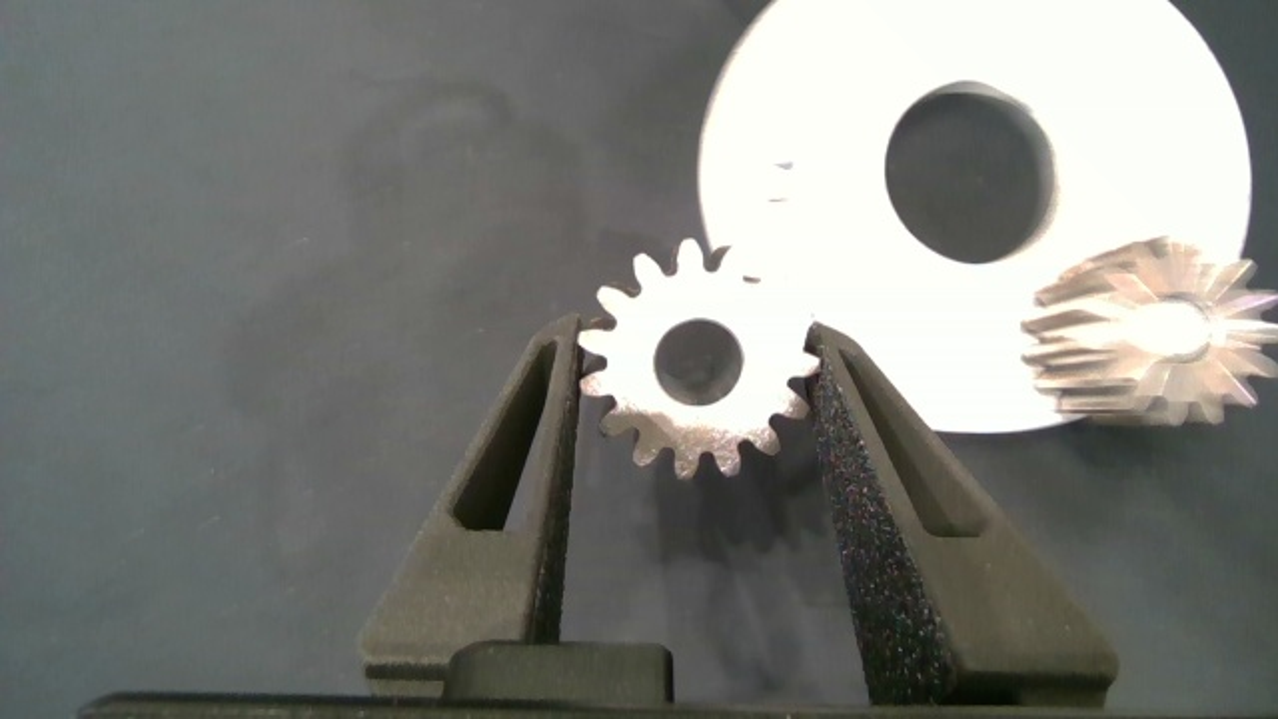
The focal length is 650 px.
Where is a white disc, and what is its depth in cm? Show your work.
Pixel: (1107, 68)
Opposite edges: (705, 215), (1247, 215)
Span in the image = 1247 - 705 = 542 px
True span ~ 14.1 cm
Distance = focal length * true span / span in the image = 650 * 14.1 / 542 = 16.9 cm
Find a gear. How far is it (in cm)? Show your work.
Pixel: (711, 326)
Opposite edges: (599, 293), (771, 427)
Span in the image = sqrt((771 - 599)**2 + (427 - 293)**2) = 218 px
True span ~ 3.6 cm
Distance = focal length * true span / span in the image = 650 * 3.6 / 218 = 10.7 cm
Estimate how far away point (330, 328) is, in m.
0.181
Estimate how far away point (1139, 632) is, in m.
0.168
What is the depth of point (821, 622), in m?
0.170
